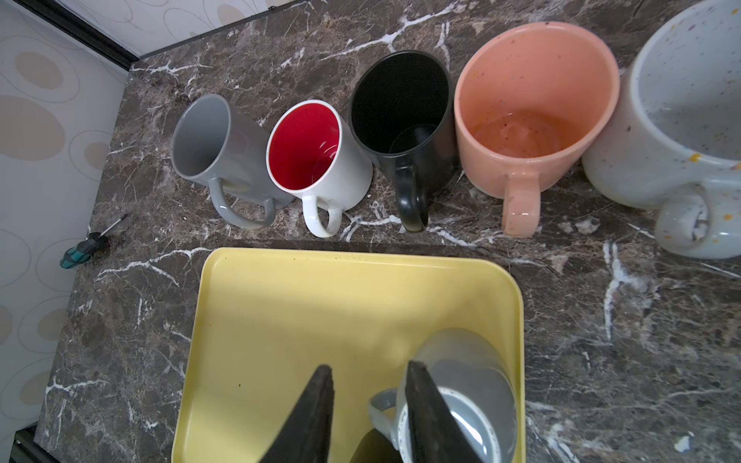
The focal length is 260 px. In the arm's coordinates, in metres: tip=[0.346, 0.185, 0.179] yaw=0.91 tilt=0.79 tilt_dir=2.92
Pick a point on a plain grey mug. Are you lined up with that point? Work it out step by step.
Plain grey mug: at (461, 353)
Where the gripper would land if it went straight down: (435, 326)
Offset right in the picture ≈ 0.025 m
Offset up in the picture ≈ -0.009 m
Picture right, in the arm's axes = (cos(yaw), sin(yaw)) = (cos(0.91), sin(0.91)) = (0.614, 0.790)
Picture up, in the arm's axes = (-sin(yaw), cos(yaw)) = (-0.790, 0.614)
Move = offset right × picture right + offset up × picture up = 0.025 × (0.614, 0.790) + (-0.009) × (-0.790, 0.614) = (0.022, 0.014) m
Goal = tip + move = (0.346, 0.185) + (0.022, 0.014) = (0.368, 0.199) m
Distance to move = √(0.022² + 0.014²) = 0.026 m
Lined up (within 0.02 m)? 0.026 ≥ 0.02, so no
